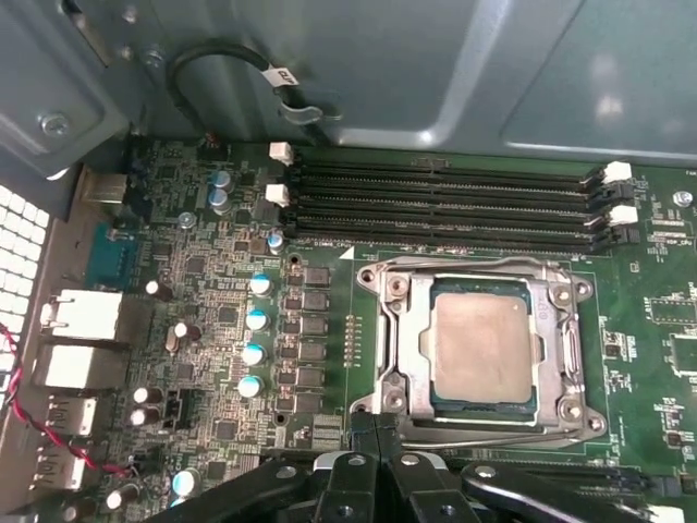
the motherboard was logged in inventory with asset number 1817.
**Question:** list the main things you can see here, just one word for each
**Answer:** motherboard, cpu, slots, capacitors, ports, cables, case, gripper

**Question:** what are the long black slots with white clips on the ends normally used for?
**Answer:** holding memory modules

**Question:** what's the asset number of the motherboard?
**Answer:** the motherboard's asset number is 1817.

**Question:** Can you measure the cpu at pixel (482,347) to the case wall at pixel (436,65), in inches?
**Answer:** approx 4.3 inches

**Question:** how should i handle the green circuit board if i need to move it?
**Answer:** ground yourself first and hold it by the edges without touching the components.

